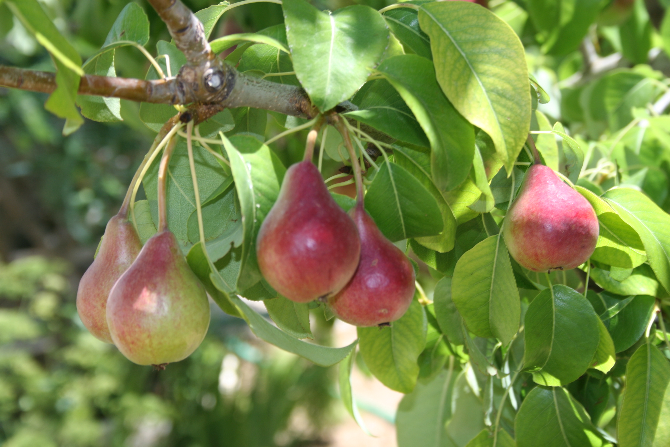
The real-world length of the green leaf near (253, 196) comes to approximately 8.3 centimeters.
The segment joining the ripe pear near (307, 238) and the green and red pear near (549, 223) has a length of 15.5 centimeters.
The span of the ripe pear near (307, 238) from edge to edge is 5.3 centimeters.
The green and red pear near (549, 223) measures 5.6 centimeters across.
